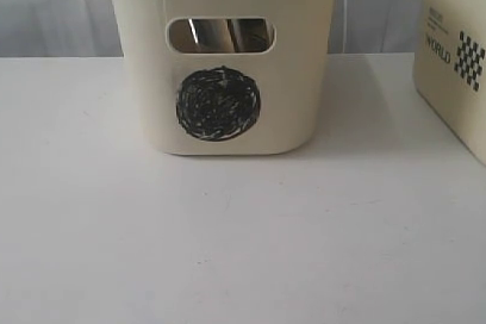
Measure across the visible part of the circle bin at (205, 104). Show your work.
Real span ~ 15.6 cm
Edges: (125, 65), (324, 65)
Span in the image = 324 - 125 = 199 px
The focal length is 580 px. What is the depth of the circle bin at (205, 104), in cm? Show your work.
Distance = focal length * real span / span in the image = 580 * 15.6 / 199 = 45.5 cm
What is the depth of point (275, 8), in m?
0.41
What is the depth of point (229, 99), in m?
0.46
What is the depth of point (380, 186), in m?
0.46
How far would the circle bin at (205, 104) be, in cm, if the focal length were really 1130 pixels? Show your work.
Distance = focal length * real span / span in the image = 1130 * 15.6 / 199 = 88.6 cm
